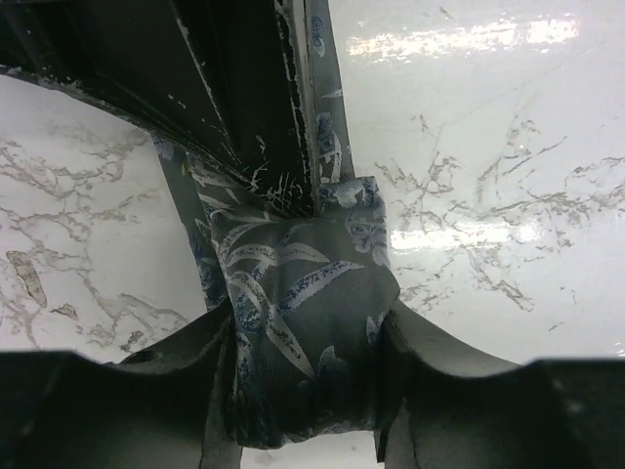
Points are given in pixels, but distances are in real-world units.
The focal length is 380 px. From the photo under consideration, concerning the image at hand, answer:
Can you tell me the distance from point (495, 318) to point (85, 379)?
157 millimetres

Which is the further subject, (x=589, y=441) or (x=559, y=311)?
(x=559, y=311)

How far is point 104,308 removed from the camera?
163 mm

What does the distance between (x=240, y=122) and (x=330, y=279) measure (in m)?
0.051

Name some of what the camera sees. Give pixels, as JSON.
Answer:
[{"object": "tie", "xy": [293, 284]}]

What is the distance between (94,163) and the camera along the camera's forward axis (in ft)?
0.489

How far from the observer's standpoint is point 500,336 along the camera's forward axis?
159 millimetres

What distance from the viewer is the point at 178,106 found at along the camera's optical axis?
107 millimetres

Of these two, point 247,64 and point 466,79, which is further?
point 466,79

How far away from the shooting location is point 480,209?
148 mm

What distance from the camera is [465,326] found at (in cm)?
15.9

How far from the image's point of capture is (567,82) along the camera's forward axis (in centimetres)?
13.7

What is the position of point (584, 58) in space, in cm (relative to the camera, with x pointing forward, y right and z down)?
(13.5, 9.5, -6.3)

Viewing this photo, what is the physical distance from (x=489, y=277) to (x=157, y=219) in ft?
0.444

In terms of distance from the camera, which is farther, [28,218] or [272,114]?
[28,218]

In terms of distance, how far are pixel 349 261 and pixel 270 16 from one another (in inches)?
2.45

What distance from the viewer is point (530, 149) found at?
5.61 inches

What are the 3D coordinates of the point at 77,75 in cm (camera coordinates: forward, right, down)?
(9.6, -6.1, -4.1)
